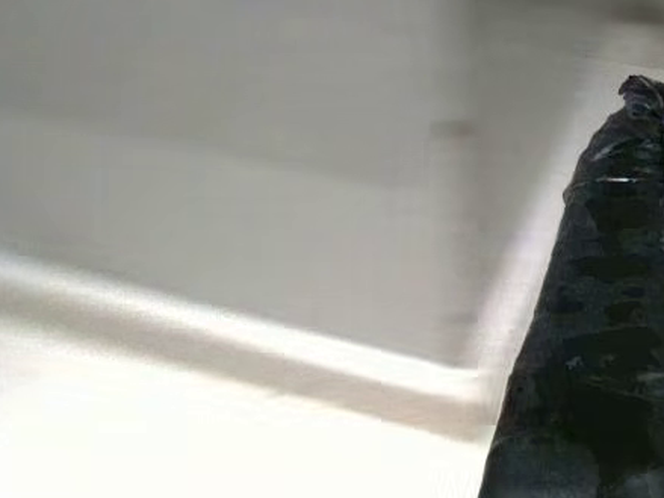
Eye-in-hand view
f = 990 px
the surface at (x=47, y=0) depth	20.7 inches
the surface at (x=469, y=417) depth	22.5 inches
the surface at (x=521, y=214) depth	22.4 inches
